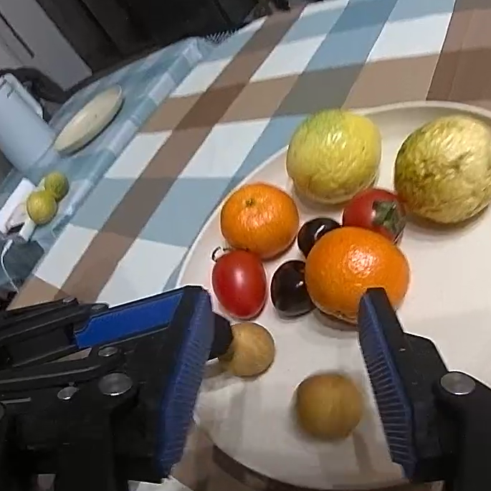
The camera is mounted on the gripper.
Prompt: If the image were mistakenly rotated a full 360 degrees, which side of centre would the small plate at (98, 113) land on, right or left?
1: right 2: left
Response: 2

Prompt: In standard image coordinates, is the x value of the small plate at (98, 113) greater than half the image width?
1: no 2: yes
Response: 1

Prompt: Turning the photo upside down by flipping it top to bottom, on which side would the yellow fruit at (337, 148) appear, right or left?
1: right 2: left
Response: 1

